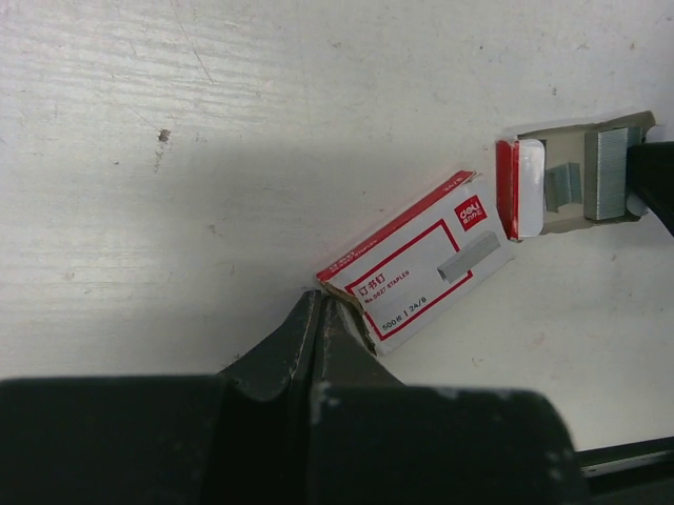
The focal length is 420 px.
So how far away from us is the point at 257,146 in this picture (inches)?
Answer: 5.2 in
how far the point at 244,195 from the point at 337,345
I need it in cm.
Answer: 6.5 cm
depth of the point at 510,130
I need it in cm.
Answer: 15.8 cm
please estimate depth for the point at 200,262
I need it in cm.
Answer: 13.7 cm
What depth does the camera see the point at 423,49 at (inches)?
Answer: 5.5 in
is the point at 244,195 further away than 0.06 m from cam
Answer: yes
